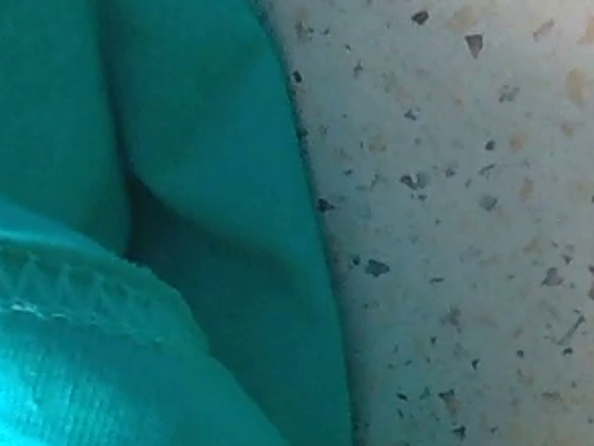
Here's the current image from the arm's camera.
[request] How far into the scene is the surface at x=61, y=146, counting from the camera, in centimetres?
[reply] That's 10.2 centimetres.
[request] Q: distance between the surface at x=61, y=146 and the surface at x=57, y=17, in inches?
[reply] About 0.6 inches.
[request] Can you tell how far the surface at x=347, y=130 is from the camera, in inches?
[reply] 4.2 inches from the camera.
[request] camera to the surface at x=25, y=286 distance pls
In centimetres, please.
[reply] The depth is 8.3 centimetres.
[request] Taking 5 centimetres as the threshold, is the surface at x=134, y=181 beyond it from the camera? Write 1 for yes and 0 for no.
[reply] 1
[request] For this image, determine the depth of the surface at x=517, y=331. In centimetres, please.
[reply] Its depth is about 9.2 centimetres.
